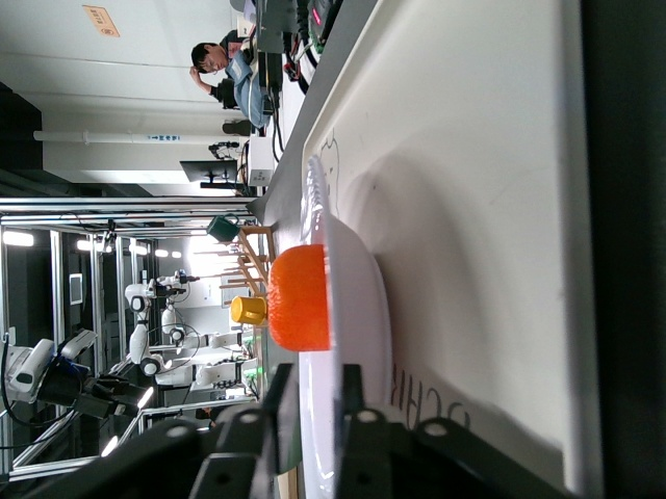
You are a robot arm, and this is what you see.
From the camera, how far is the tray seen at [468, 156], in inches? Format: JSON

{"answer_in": 5}

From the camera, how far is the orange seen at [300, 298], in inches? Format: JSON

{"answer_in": 9}

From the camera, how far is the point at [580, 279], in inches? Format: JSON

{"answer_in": 4}

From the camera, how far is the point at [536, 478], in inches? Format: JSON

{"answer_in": 4}

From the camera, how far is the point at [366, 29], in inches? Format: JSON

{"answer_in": 8}

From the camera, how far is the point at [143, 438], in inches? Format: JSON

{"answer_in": 4}

